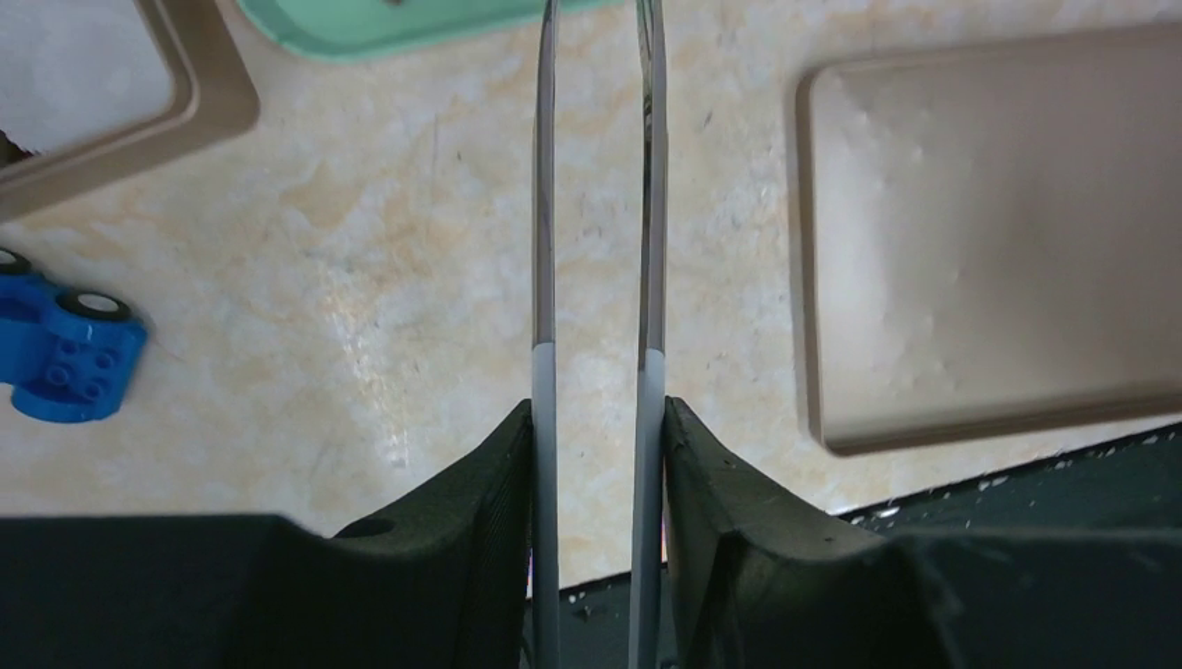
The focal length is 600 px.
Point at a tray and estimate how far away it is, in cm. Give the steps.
Location: (991, 230)
Edges: (974, 48), (1018, 431)
Apparent size = √((1018 - 974)² + (431 - 48)²) = 386 px
Physical size ≈ 20.8 cm
Distance = focal length × physical size / apparent size = 600 × 20.8 / 386 = 32.3 cm
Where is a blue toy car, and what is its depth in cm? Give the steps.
Location: (71, 331)
Edges: (21, 411), (77, 290)
Apparent size = √((77 - 21)² + (411 - 290)²) = 133 px
Physical size ≈ 6.0 cm
Distance = focal length × physical size / apparent size = 600 × 6.0 / 133 = 27.1 cm
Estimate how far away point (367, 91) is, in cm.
28.1
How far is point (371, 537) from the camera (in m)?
0.07
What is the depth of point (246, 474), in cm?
32.2
